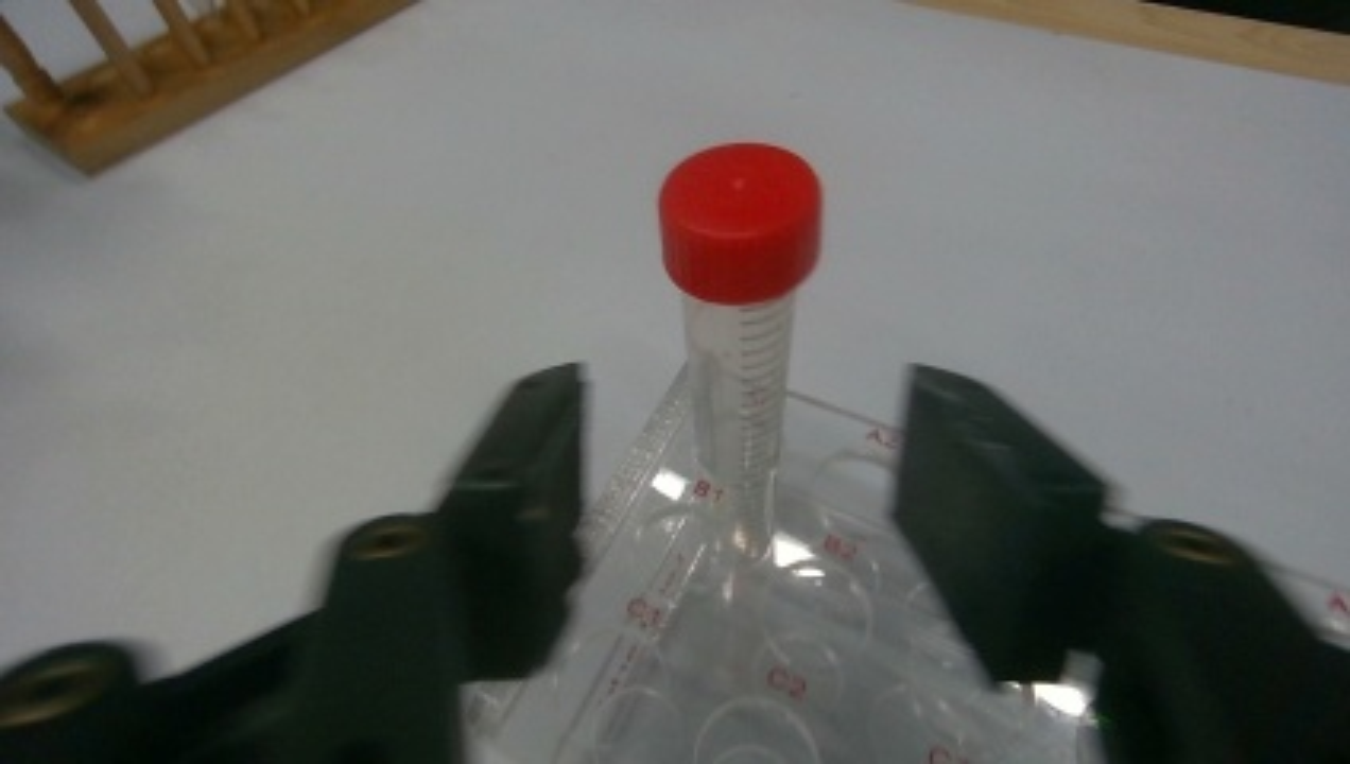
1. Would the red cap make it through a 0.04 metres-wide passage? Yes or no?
yes
